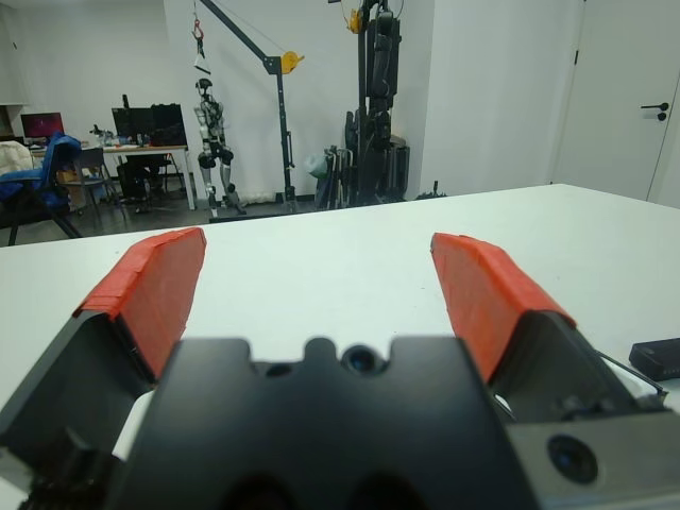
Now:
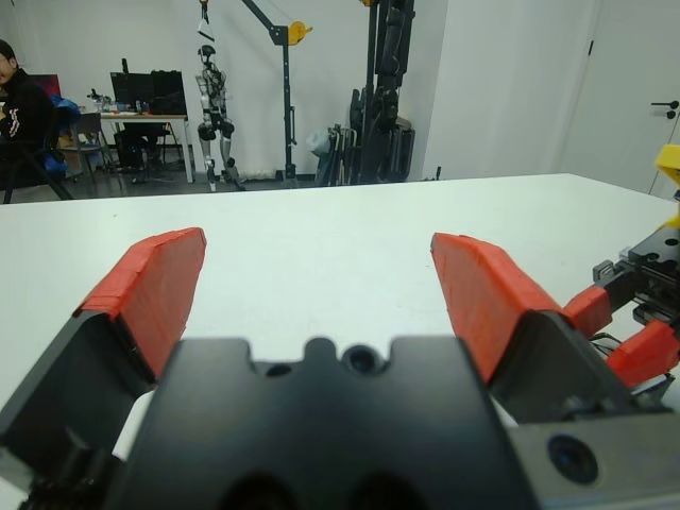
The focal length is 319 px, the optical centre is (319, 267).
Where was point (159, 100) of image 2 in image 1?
[160, 132]
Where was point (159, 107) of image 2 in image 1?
[160, 139]
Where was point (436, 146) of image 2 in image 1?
[431, 161]
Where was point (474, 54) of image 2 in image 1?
[462, 72]
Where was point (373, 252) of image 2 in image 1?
[374, 268]
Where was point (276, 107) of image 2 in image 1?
[273, 133]
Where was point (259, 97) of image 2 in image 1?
[256, 124]
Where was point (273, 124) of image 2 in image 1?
[271, 149]
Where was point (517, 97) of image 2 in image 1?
[507, 110]
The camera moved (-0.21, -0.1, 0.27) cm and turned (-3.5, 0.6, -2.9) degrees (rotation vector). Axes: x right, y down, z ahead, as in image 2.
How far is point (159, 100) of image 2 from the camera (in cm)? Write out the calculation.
Same point in image 1: (160, 132)
Lens distortion: small
Corrected for the turn = (160, 132) rotated by (3.5, -0.6, 2.9) degrees = (159, 99)
Parallax in y = 99 - 100 = -1 px, too small to triangulate
Depth ≈ 307.0 cm
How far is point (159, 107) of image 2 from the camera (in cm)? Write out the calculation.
Same point in image 1: (160, 139)
Lens distortion: small
Corrected for the turn = (160, 139) rotated by (3.5, -0.6, 2.9) degrees = (159, 107)
Parallax in x = 159 - 159 = 0 px, too small to triangulate
Depth ≈ 311.0 cm
